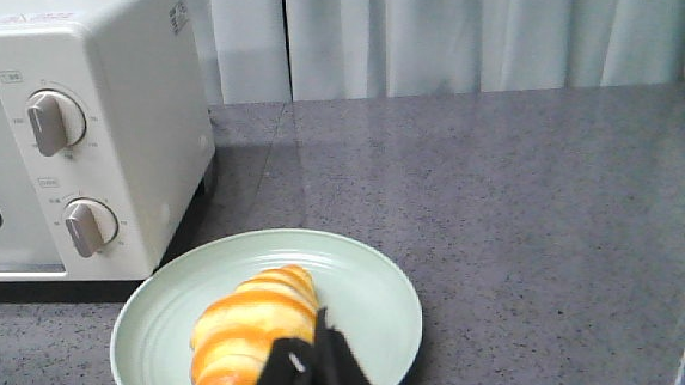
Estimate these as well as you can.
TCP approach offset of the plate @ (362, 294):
270 mm.
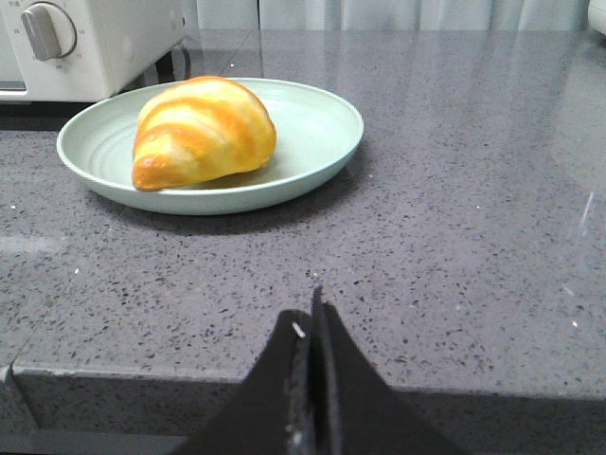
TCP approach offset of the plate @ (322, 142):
234 mm.
